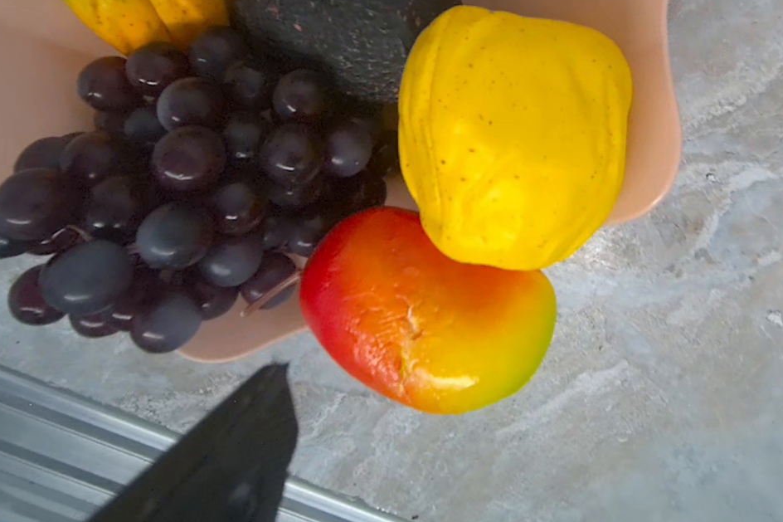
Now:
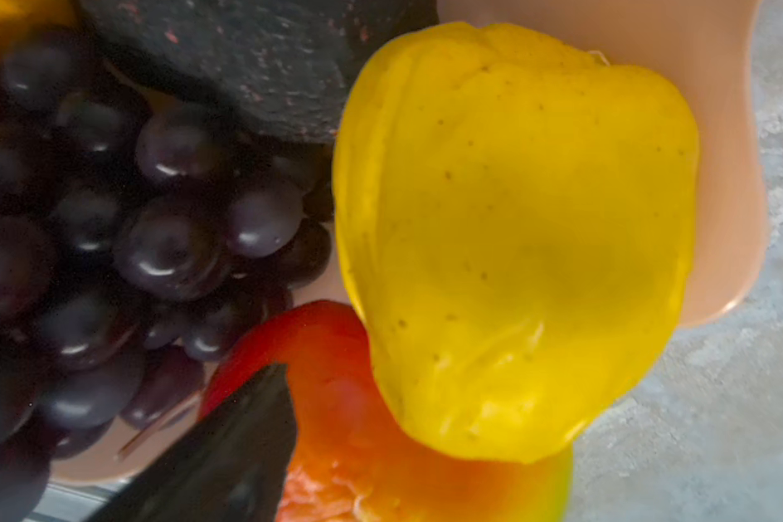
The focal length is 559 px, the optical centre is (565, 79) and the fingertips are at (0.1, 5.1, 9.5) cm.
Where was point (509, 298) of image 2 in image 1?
[506, 136]
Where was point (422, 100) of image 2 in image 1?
[456, 33]
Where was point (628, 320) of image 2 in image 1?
[577, 158]
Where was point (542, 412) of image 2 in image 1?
[527, 225]
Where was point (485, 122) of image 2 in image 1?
[491, 38]
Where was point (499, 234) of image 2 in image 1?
[499, 97]
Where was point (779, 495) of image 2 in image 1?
[763, 462]
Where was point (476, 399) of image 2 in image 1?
[485, 211]
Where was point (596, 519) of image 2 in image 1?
[600, 491]
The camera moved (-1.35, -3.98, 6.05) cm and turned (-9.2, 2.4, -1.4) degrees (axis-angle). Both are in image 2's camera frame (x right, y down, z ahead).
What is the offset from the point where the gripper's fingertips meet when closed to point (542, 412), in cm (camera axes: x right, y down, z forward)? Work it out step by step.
In image 1: (527, 225)
Lens distortion: small
Without the rotation = (527, 225) rotated by (9.2, -2.4, 1.4) degrees = (502, 131)
Shift in y = 131 - 412 = -281 px
Pixels from centre = 131 - 79 = 52 px
Depth = (focal length × move down - pixels from centre × move ahead) / shift = (559 × (-3.98) - 52 × 6.05) / (-281) = (-2224.82 - 314.6) / (-281) = -2539.42 / (-281) = 9.0 cm
Right of the camera ≈ -0.4 cm
Down from the camera ≈ 5.0 cm
Offset = (right, down, depth) - fingertips = (-0.4, 5.0, 9.0) - (0.1, 5.1, 9.5) = (-0.5, -0.1, -0.5) cm
Between the fingers? yes
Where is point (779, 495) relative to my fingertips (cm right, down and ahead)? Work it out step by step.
In image 1: (763, 462)
Lens distortion: small
Without the rotation = (763, 462) rotated by (9.2, -2.4, 1.4) degrees = (713, 342)
Shift in y = 342 - 495 = -153 px
Pixels from centre = 342 - 79 = 263 px
Depth = (focal length × move down - pixels from centre × move ahead) / shift = (559 × (-3.98) - 263 × 6.05) / (-153) = (-2224.82 - 1591.15) / (-153) = -3815.97 / (-153) = 24.9 cm
Right of the camera ≈ 9.6 cm
Down from the camera ≈ 17.3 cm
Offset = (right, down, depth) - fingertips = (9.6, 17.3, 24.9) - (0.1, 5.1, 9.5) = (9.5, 12.2, 15.4) cm
Between the fingers? no
